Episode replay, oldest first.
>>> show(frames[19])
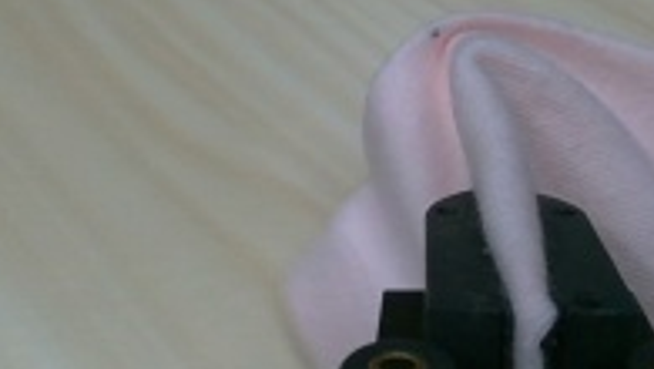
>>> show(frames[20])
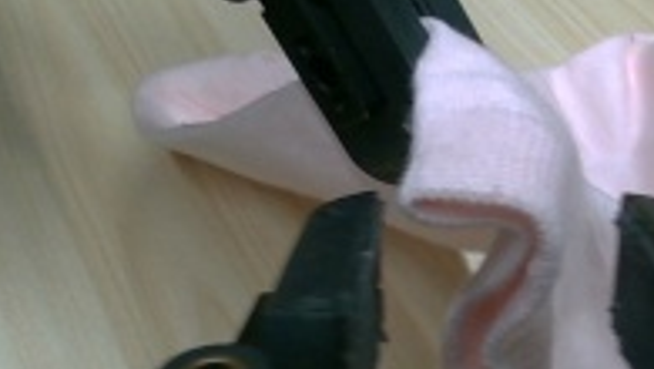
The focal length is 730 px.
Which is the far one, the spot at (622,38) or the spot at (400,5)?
the spot at (622,38)
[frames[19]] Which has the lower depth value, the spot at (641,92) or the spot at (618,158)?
the spot at (618,158)
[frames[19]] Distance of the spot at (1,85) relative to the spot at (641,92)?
15.8 cm
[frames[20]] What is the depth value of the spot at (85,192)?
20.5 cm
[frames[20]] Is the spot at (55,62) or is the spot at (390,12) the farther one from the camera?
the spot at (55,62)
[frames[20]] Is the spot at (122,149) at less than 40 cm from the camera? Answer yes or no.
yes
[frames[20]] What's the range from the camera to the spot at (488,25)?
25.2 cm
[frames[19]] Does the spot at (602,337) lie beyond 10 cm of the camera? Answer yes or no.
no
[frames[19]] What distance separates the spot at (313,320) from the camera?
14.6 cm
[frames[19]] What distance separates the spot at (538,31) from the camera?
16.1 cm
